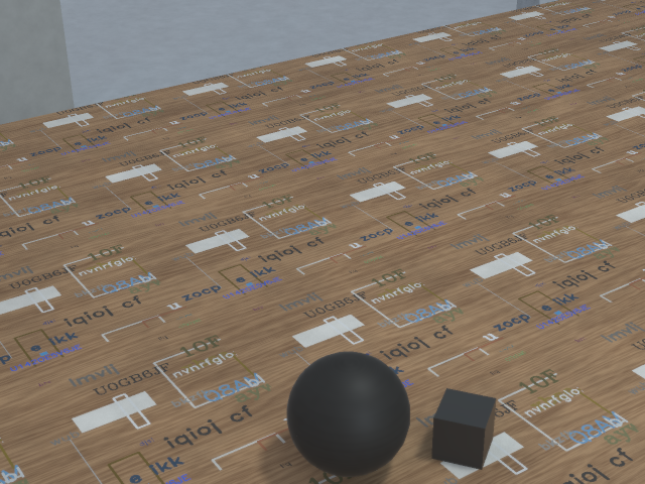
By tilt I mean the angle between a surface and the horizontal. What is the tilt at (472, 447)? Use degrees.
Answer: 90
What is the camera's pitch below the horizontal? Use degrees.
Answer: 28
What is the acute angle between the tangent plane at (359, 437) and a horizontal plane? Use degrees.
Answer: 76
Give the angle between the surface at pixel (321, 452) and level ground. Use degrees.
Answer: 87
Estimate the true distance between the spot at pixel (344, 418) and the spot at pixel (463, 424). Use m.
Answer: 0.07
